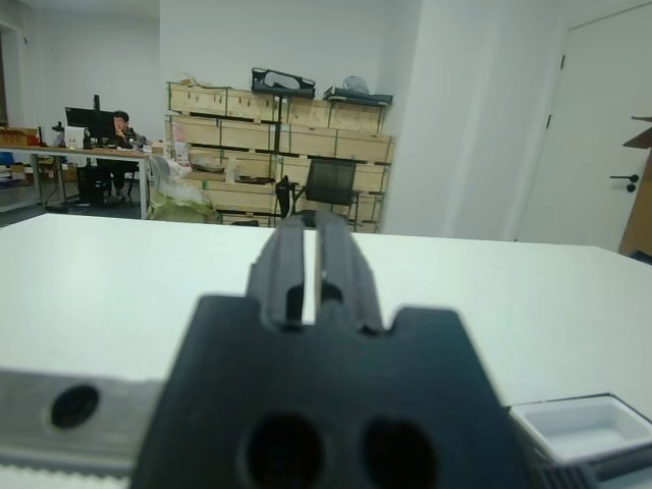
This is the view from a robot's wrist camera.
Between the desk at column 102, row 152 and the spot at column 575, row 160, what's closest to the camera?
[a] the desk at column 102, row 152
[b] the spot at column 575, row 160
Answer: [b] the spot at column 575, row 160
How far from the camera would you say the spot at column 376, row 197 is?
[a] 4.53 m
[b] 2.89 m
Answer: [b] 2.89 m
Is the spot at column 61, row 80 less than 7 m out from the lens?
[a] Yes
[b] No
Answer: [a] Yes
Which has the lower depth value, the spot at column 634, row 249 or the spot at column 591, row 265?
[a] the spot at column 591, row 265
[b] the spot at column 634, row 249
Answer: [a] the spot at column 591, row 265
